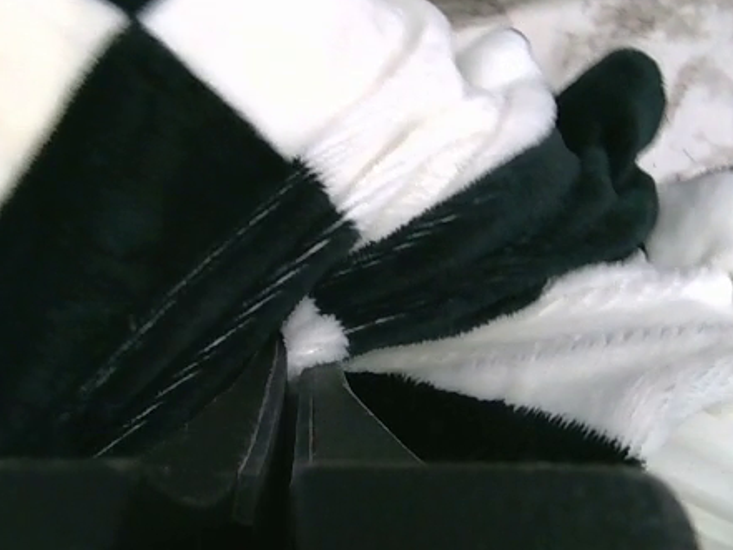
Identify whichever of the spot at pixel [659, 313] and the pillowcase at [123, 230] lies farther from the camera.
spot at pixel [659, 313]
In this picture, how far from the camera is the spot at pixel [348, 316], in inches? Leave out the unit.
5.5
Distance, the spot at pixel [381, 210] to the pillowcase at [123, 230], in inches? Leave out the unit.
2.2
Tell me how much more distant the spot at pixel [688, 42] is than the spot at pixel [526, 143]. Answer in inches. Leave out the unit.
11.0
